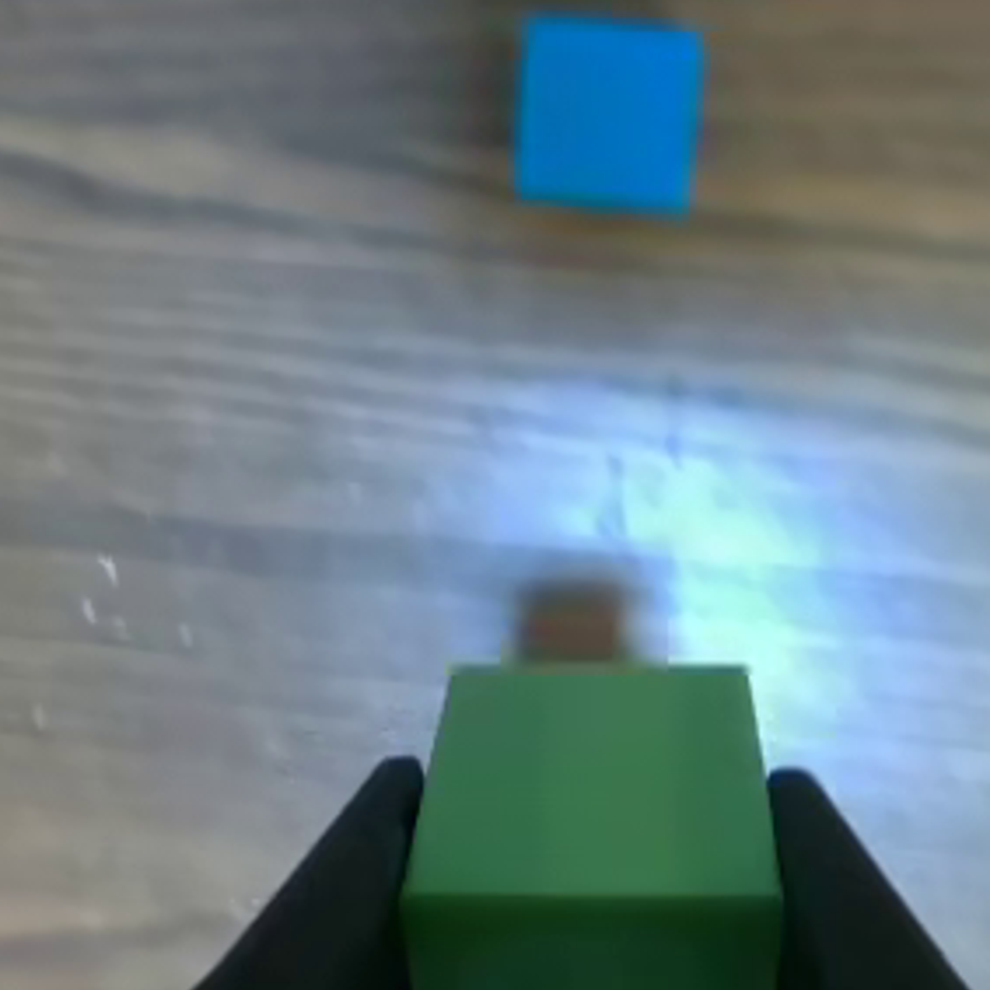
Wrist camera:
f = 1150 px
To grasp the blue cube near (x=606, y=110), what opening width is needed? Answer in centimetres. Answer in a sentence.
My estimate is 2.9 cm.
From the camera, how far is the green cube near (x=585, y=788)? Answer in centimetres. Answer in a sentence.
The depth is 8.6 cm.
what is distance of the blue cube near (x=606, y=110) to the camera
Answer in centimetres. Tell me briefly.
17.2 cm from the camera.
